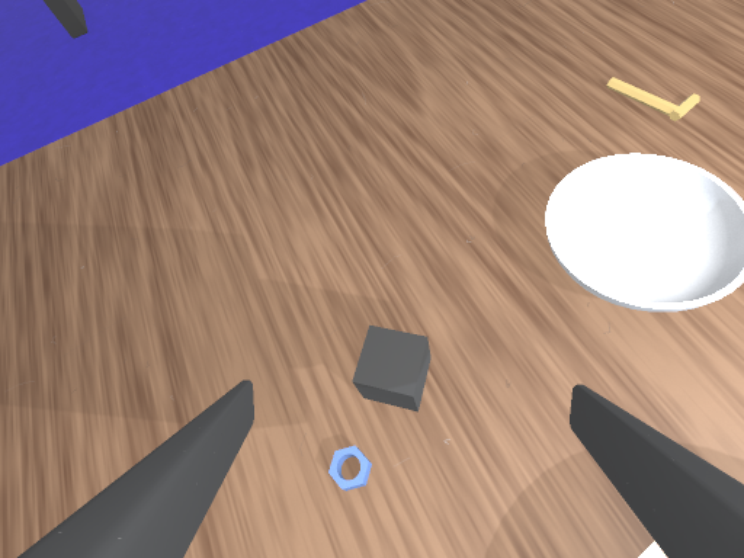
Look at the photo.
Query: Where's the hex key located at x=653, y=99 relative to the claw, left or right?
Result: right
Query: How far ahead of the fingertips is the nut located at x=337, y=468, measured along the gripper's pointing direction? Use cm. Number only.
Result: 5
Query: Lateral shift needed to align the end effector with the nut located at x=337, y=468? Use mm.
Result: left: 28
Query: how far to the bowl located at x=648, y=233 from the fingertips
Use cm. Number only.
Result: 17
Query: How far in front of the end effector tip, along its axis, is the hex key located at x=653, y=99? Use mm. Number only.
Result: 163
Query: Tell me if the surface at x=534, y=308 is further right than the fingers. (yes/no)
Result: Yes.
